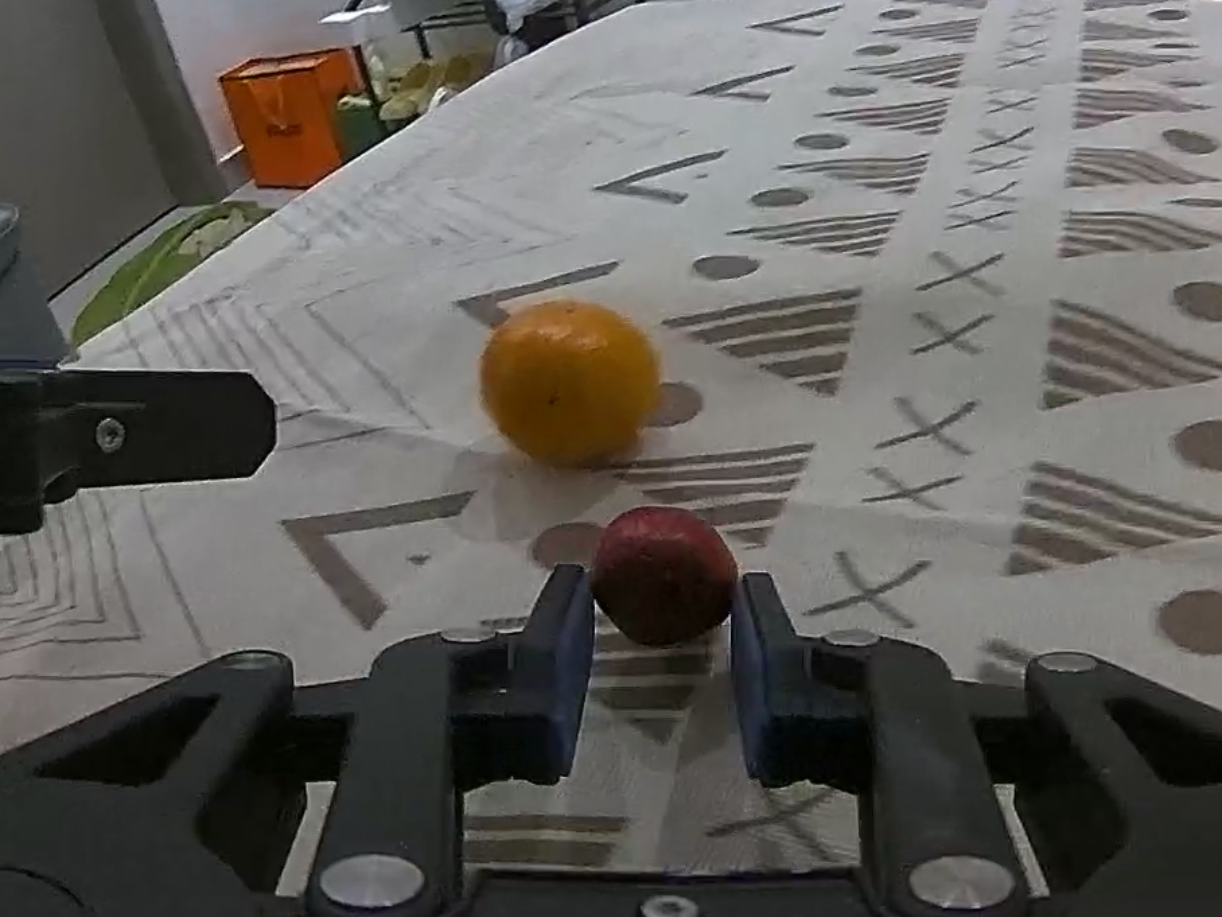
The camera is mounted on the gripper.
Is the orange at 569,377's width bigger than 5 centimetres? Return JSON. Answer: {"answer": false}
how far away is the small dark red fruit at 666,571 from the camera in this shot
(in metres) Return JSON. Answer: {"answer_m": 0.139}
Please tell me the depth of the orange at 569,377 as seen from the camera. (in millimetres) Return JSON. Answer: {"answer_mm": 208}
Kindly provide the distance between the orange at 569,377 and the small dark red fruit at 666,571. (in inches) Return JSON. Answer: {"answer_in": 3.0}
